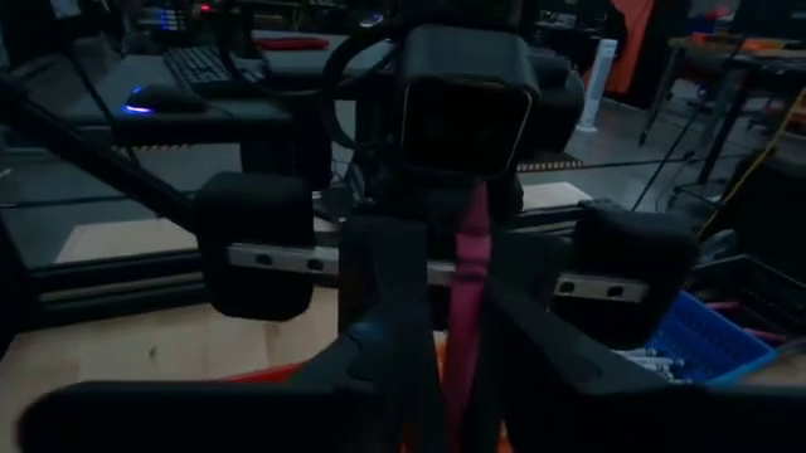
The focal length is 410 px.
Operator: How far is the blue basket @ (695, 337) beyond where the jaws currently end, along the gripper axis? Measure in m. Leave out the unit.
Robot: 0.223
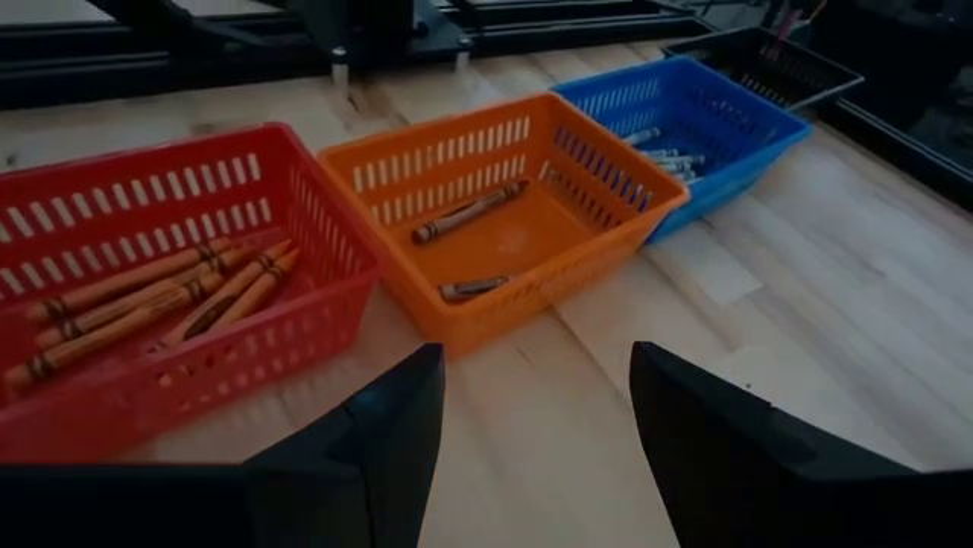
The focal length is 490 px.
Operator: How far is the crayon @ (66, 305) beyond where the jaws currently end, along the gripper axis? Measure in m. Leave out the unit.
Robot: 0.096
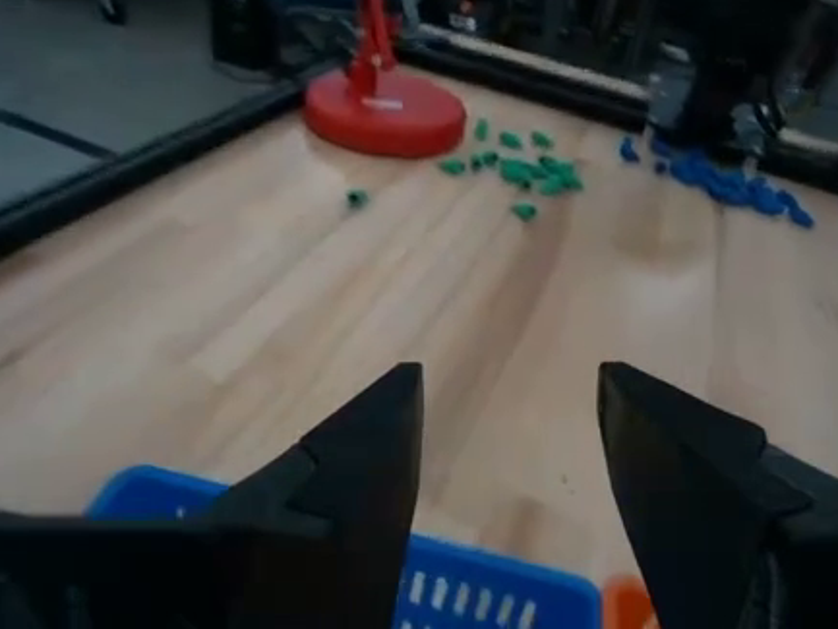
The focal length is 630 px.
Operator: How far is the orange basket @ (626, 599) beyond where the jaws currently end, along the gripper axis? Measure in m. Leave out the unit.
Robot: 0.050
